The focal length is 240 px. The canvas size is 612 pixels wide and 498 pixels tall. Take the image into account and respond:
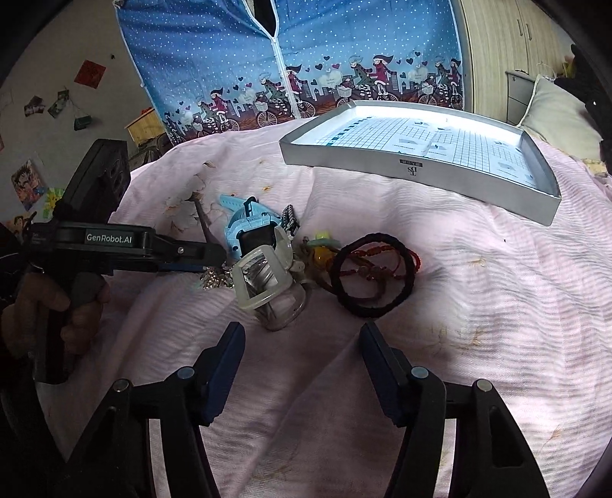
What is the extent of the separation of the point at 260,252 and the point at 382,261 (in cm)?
8.8

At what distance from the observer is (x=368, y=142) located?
29.1cm

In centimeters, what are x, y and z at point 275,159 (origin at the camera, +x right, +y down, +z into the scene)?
(-3.9, -15.9, 31.9)

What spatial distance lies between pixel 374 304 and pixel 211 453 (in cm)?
13.5

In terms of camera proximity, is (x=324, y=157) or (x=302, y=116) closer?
(x=324, y=157)

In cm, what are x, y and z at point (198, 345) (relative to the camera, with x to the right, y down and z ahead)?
(-7.0, 5.3, 14.1)

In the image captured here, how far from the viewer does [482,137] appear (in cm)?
25.2

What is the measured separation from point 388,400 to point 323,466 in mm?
49

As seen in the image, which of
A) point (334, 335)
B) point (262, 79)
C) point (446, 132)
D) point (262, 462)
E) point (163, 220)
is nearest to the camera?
point (262, 462)

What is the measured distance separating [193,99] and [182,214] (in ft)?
3.310

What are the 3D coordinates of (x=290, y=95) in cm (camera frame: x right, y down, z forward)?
(-4.8, -71.6, 79.3)

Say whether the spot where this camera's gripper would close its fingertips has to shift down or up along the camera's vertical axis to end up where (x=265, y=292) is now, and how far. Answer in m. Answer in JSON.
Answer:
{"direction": "up", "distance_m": 0.022}

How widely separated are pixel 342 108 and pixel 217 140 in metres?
0.308

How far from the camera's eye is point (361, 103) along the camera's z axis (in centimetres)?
37.6

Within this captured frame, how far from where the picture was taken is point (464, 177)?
0.167 metres

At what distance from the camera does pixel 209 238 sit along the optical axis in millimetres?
235

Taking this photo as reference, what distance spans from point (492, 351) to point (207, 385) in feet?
0.472

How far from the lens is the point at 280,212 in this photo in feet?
0.812

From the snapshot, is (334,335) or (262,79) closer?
(334,335)

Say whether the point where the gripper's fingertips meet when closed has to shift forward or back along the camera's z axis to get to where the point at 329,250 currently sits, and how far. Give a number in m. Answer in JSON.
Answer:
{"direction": "forward", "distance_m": 0.045}

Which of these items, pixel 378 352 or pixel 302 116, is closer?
pixel 378 352

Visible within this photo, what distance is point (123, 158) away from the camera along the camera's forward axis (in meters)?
0.163

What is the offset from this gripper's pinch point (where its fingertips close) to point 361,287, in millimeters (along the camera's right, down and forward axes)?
(39, -23, 26)

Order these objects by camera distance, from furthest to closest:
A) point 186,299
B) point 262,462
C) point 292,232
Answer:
1. point 292,232
2. point 186,299
3. point 262,462

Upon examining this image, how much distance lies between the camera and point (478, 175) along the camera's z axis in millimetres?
154

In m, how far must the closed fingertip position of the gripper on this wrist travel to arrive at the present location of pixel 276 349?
0.020

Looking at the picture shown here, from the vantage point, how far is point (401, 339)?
0.379 feet
